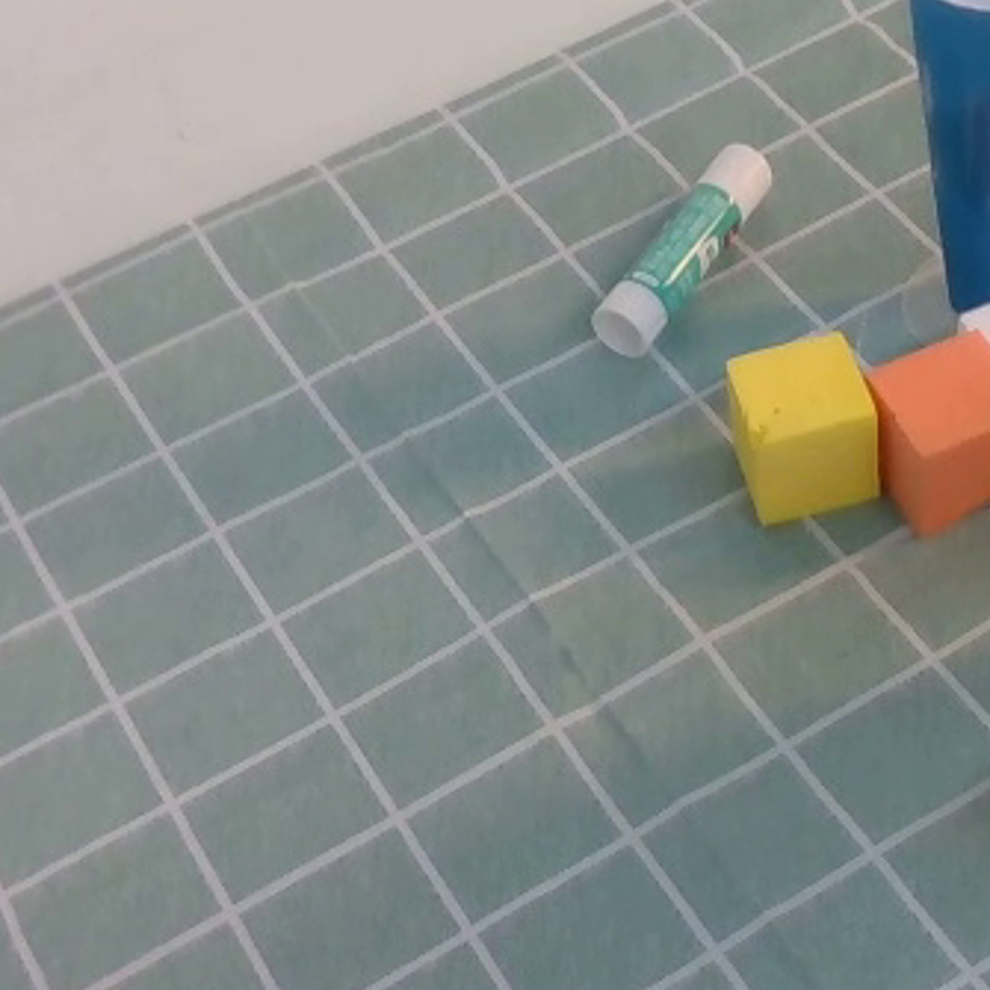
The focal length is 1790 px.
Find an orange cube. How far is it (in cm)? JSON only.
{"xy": [958, 424], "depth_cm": 48.5}
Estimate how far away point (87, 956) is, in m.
0.457
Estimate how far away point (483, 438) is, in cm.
54.7
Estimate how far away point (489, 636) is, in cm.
50.3
